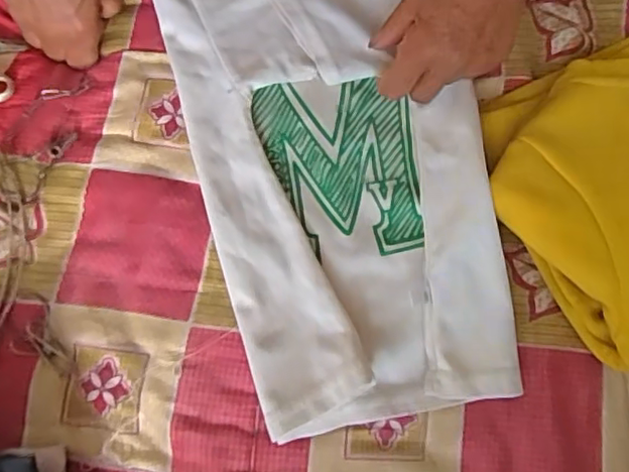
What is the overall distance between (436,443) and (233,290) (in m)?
0.178

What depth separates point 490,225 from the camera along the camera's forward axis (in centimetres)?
43.2

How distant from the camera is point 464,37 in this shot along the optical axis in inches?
15.00

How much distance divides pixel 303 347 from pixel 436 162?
0.164 meters

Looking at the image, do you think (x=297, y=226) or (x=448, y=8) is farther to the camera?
(x=297, y=226)

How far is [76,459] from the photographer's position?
45.6cm

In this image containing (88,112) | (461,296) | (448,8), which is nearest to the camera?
(448,8)

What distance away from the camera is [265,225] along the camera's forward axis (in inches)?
18.19

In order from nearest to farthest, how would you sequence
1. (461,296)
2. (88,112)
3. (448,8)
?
(448,8) < (461,296) < (88,112)

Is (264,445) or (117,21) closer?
(264,445)

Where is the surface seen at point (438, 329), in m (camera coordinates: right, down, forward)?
(0.088, 0.063, 0.443)

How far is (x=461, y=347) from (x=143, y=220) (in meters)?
0.248

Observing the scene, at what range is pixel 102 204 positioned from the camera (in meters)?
0.466

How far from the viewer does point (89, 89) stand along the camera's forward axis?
1.610 ft

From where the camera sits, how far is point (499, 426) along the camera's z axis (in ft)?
1.490

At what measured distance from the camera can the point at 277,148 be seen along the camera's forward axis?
0.475 m

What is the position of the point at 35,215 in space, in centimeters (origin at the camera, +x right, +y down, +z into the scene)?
(-20.9, -1.9, 47.3)

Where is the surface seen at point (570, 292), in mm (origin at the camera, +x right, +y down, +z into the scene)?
(186, 39, 449)

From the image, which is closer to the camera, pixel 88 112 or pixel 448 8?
pixel 448 8

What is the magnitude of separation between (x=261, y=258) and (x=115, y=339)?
0.119 m

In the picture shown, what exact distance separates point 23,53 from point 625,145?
0.480 m

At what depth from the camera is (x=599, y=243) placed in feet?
1.359

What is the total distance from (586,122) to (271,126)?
0.240 metres
